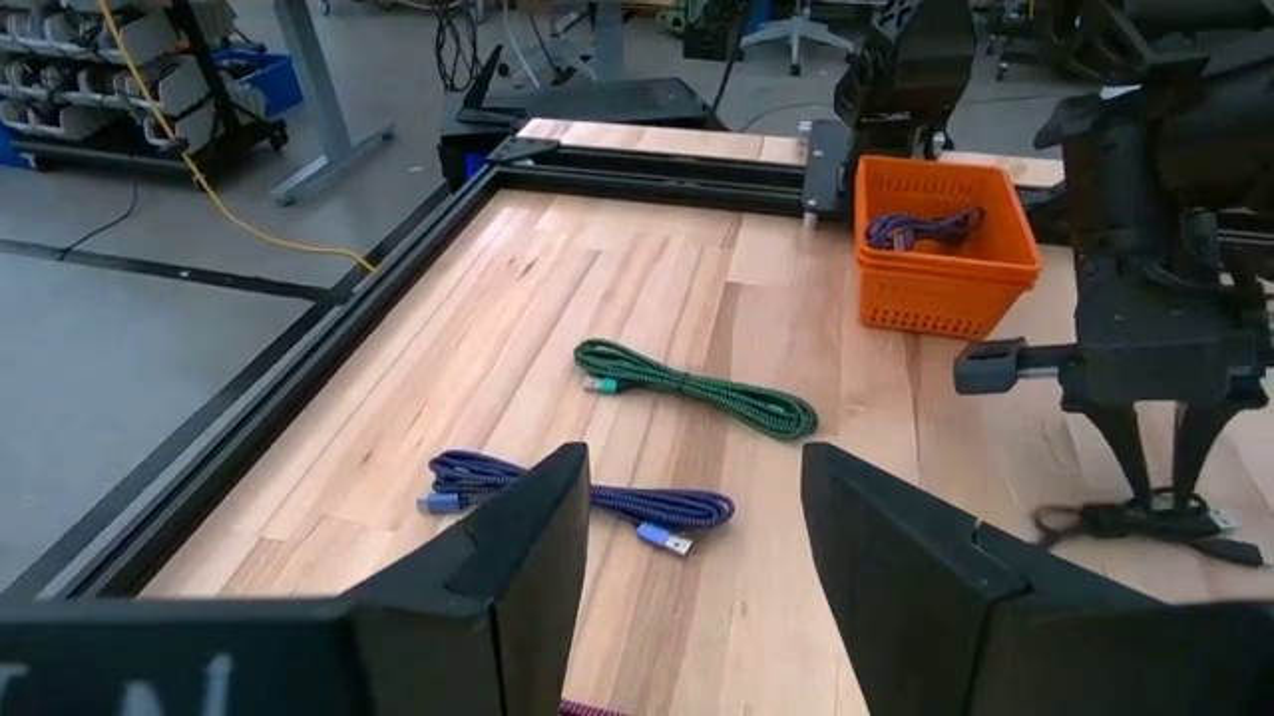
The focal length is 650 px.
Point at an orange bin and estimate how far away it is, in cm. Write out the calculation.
Location: (940, 289)
Endpoints: (857, 242), (1037, 257)
Apparent size = √((1037 - 857)² + (257 - 242)²) = 181 px
Actual size ≈ 11.6 cm
Depth = focal length × actual size / apparent size = 650 × 11.6 / 181 = 41.7 cm
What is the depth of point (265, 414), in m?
0.398
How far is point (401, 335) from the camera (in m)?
0.480
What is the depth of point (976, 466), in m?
0.378
